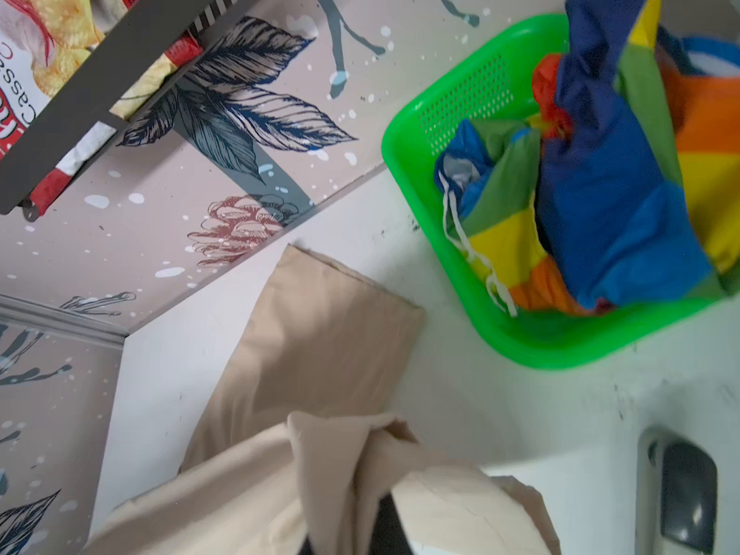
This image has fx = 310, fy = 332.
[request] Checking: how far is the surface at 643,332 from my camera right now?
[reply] approximately 0.243 m
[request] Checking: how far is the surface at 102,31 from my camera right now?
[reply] approximately 0.248 m
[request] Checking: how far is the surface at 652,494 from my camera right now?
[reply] approximately 0.254 m
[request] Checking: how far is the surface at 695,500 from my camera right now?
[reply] approximately 0.227 m
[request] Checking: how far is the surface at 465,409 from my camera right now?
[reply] approximately 0.363 m
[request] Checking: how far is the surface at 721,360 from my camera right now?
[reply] approximately 0.288 m
